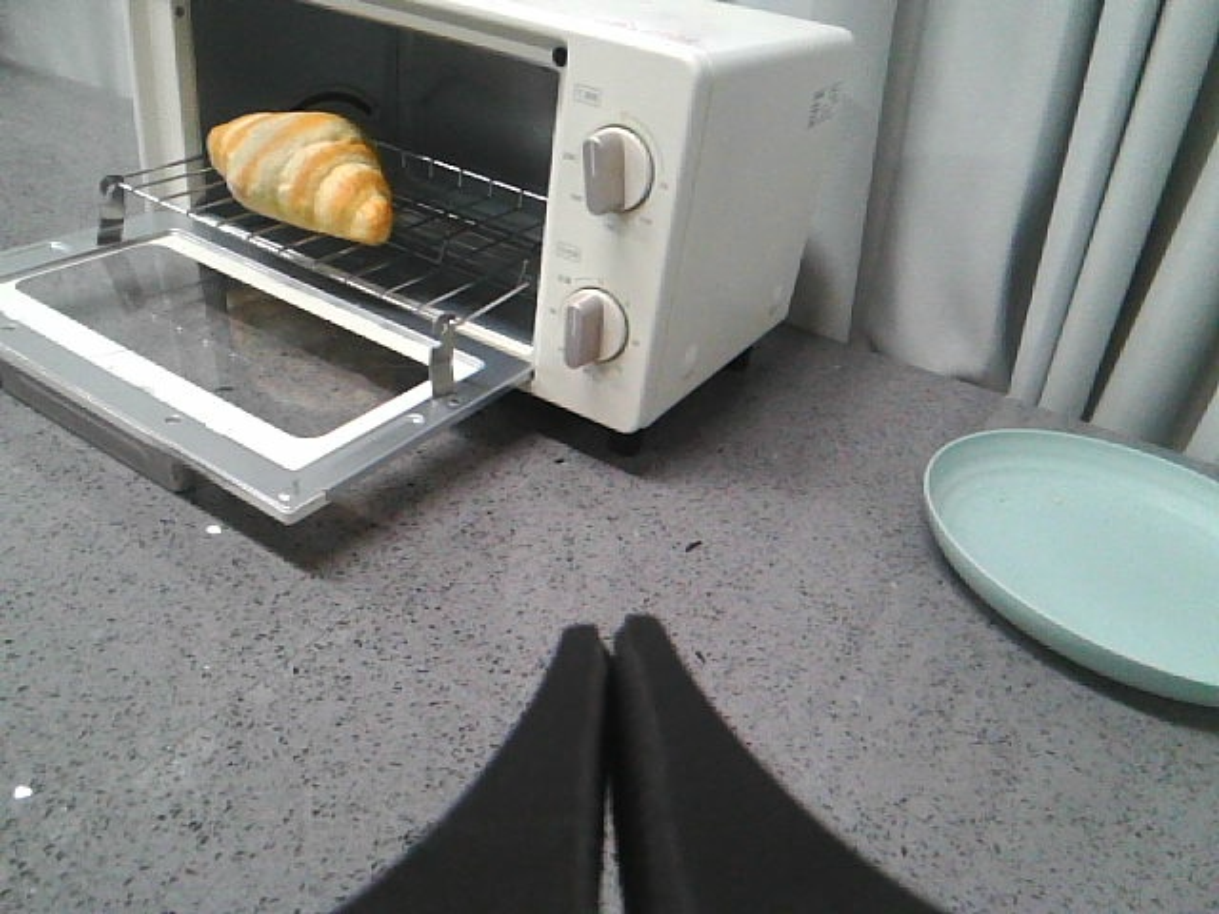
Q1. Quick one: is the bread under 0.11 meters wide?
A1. Yep

